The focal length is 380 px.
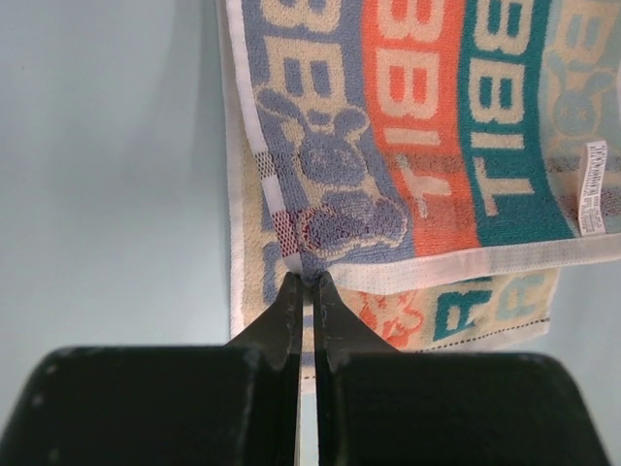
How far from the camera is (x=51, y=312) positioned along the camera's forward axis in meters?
0.175

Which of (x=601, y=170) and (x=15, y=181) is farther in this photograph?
(x=601, y=170)

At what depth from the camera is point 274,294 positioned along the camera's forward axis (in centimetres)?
20.1

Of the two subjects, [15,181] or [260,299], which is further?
[260,299]

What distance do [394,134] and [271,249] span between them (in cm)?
8.6

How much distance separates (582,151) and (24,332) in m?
0.322

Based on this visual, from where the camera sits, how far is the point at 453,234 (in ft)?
0.625

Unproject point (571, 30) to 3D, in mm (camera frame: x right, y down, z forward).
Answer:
(158, -120, 223)

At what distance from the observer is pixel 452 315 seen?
0.805 feet

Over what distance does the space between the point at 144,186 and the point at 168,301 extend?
0.059 metres

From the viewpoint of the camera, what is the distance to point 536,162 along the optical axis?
0.224 metres

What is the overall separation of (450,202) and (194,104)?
0.135 m

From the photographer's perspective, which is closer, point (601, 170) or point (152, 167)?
point (152, 167)

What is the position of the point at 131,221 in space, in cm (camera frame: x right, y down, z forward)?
(-8.2, -0.5, 17.9)

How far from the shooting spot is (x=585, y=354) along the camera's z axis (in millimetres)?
327

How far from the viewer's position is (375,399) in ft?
0.105

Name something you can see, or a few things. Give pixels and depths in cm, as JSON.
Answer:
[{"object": "blue bunny", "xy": [335, 180], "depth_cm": 17.2}]

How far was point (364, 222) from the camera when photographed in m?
0.170
